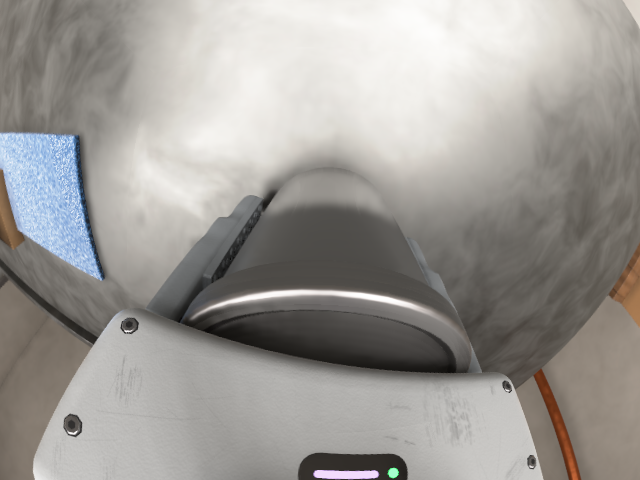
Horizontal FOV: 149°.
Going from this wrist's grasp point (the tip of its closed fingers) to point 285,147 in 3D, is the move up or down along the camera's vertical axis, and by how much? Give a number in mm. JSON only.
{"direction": "up", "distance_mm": 47}

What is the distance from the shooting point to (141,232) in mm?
169

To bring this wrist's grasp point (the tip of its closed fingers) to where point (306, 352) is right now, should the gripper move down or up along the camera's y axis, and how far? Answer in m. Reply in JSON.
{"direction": "down", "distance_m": 0.032}

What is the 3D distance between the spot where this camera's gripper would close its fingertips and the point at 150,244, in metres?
0.152

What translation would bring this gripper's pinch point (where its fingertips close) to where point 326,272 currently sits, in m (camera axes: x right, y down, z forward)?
(-0.005, 0.012, -0.102)

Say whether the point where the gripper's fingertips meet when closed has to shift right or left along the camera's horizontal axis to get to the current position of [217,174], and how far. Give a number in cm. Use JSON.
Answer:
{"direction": "left", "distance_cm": 7.1}

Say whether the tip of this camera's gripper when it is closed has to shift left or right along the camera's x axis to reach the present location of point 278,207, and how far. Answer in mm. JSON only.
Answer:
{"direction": "left", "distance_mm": 22}

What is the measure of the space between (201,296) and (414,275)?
5.4cm

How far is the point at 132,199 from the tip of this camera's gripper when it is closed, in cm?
15.6

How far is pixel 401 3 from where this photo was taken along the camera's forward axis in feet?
0.277

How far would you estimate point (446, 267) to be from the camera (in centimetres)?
17.0

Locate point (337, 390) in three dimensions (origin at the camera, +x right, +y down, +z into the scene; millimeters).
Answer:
(3, 29, 41)

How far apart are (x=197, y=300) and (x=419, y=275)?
59 millimetres

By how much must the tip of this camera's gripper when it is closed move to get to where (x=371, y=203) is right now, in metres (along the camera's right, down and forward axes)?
(0.015, -0.009, -0.049)

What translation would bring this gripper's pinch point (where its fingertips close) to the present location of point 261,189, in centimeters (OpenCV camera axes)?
(-4.2, -2.5, 0.1)

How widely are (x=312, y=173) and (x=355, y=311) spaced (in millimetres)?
98

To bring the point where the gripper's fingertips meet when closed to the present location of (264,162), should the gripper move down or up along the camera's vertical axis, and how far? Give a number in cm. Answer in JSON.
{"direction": "up", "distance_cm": 4.0}

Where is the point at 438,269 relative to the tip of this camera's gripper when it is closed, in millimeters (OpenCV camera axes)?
(84, 28, 25)

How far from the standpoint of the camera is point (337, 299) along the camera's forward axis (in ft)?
0.135

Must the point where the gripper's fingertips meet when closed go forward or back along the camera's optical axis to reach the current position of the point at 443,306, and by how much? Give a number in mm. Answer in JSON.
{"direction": "back", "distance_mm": 100}
